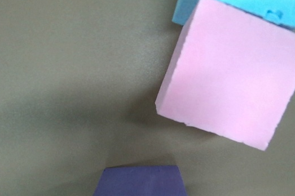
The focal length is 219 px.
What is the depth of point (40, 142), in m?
0.169
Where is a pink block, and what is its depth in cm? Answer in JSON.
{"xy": [236, 74], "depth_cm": 10.9}
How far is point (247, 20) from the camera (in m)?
0.104
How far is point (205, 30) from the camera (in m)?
0.104
